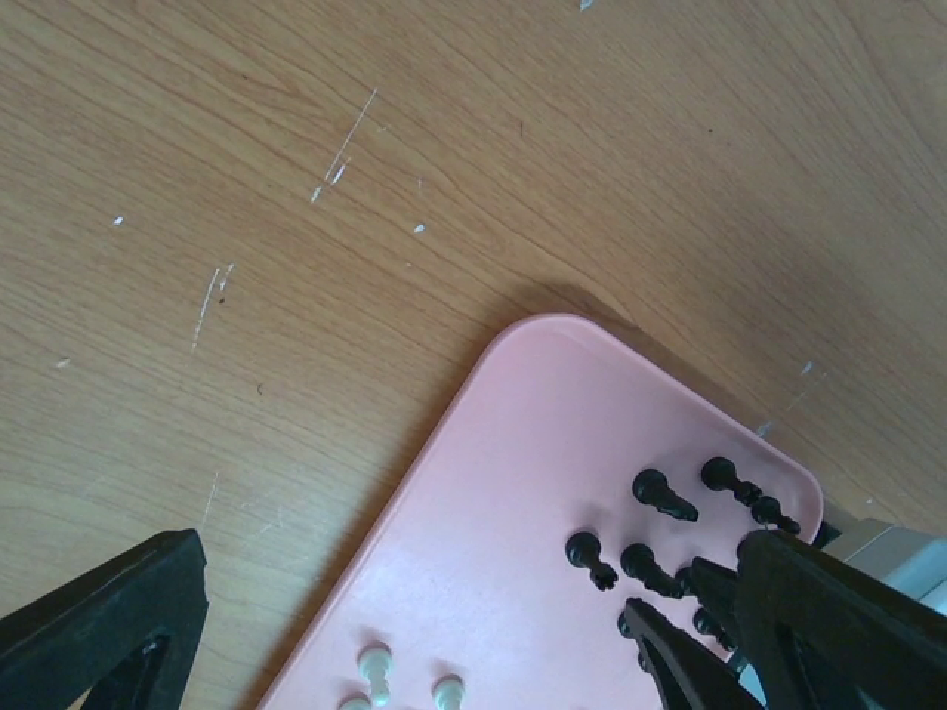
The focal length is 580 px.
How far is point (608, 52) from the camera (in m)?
0.226
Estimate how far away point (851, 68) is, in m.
0.257
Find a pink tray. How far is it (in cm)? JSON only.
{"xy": [462, 580], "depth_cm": 27.0}
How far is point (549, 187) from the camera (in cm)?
23.4
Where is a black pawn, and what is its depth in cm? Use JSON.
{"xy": [653, 491], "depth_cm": 27.3}
